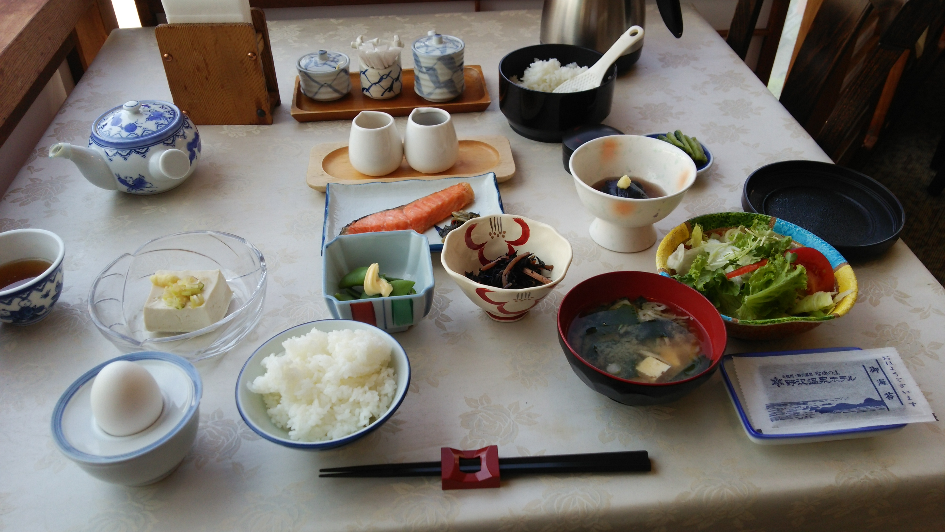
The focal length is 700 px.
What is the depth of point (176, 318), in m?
0.516
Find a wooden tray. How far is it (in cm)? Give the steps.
Pixel: (464, 167)
Opposite edges: (309, 170), (511, 157)
Size in the image = √((511 - 309)² + (170 - 157)²) = 202 px
True size ≈ 21.2 cm
Distance from the camera = focal length · true size / size in the image = 700 · 21.2 / 202 = 73.5 cm
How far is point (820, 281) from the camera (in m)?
0.521
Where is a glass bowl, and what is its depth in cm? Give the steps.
Pixel: (180, 254)
Opposite edges: (89, 310), (265, 276)
Size in the image = √((265 - 89)² + (310 - 276)²) = 179 px
True size ≈ 14.1 cm
Distance from the camera = focal length · true size / size in the image = 700 · 14.1 / 179 = 55.1 cm
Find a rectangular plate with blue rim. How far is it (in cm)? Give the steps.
Pixel: (795, 436)
Opposite edges: (725, 383), (901, 429)
Size in the image = √((901 - 725)² + (429 - 383)²) = 182 px
True size ≈ 11.5 cm
Distance from the camera = focal length · true size / size in the image = 700 · 11.5 / 182 = 44.2 cm
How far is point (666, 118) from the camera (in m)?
0.812
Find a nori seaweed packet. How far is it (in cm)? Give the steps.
Pixel: (829, 391)
Opposite edges: (742, 389), (921, 393)
Size in the image = √((921 - 742)² + (393 - 389)²) = 179 px
True size ≈ 12.0 cm
Distance from the camera = focal length · true size / size in the image = 700 · 12.0 / 179 = 46.9 cm
